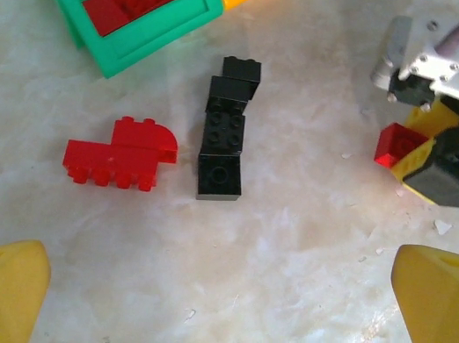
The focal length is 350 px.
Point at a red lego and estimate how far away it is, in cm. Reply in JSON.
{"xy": [397, 140], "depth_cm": 28.1}
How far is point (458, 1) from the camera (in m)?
0.40
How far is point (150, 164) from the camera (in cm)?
24.2
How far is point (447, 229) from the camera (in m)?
0.29
